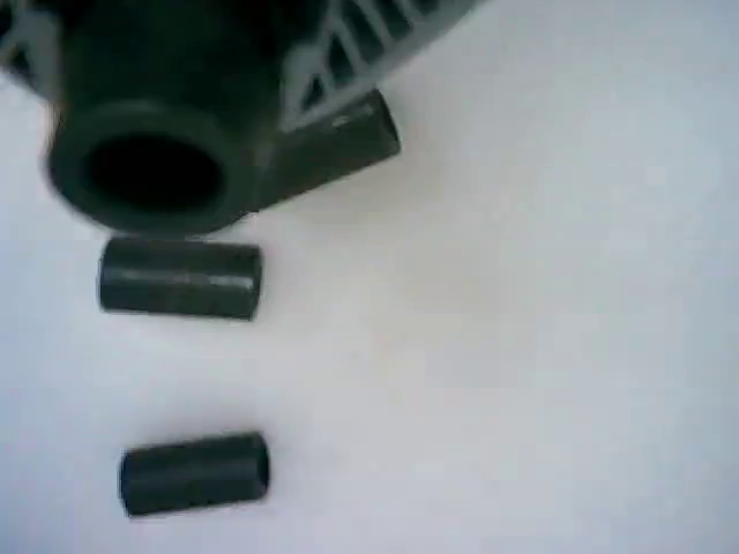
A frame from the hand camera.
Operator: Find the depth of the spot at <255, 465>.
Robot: Looks like 20.9 cm.
